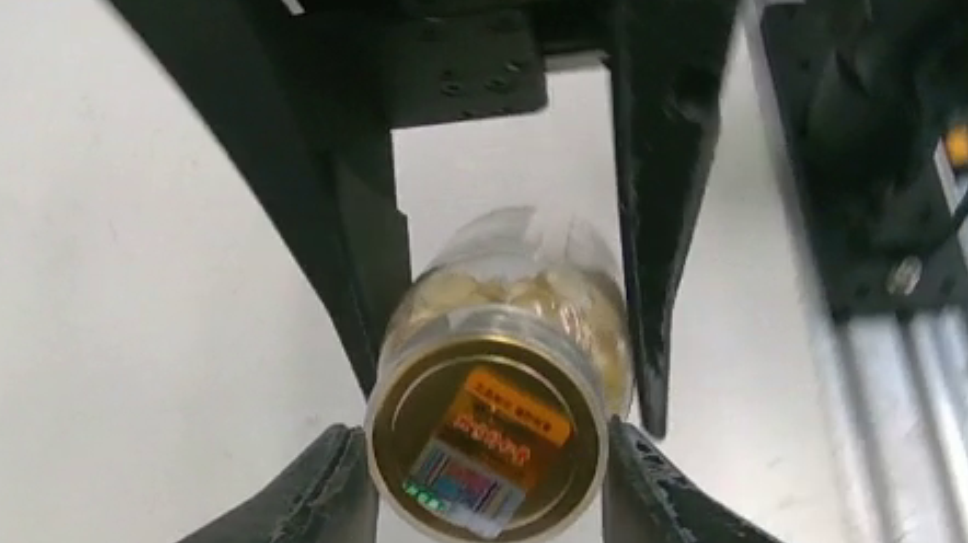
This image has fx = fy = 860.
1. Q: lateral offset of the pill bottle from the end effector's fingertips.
Right by 0.002 metres.
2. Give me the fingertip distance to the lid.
About 0.015 metres.
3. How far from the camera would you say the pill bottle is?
About 0.133 metres.
